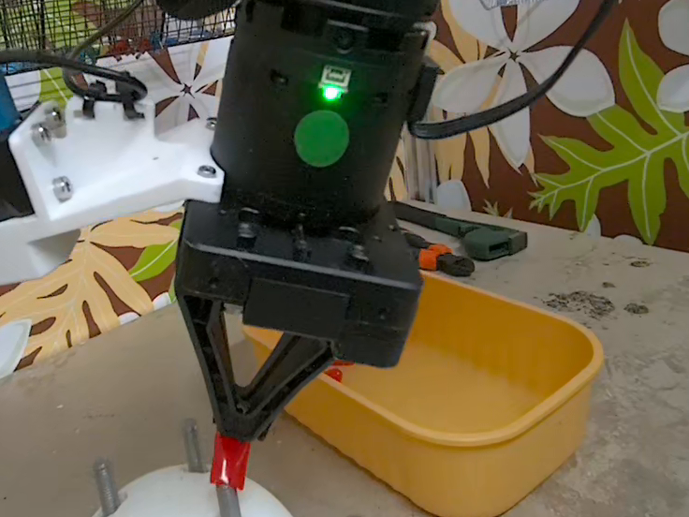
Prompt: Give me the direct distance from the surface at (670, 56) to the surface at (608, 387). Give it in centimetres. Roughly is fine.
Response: Just about 39 cm.

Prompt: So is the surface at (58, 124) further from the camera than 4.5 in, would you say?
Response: Yes.

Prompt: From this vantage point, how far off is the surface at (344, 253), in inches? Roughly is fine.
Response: Estimated at 7 in.

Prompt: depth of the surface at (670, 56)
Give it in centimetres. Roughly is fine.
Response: 73 cm or so.

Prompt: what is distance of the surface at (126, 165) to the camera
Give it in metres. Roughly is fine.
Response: I'd estimate 0.19 m.

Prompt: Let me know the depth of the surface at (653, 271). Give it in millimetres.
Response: Its depth is about 687 mm.

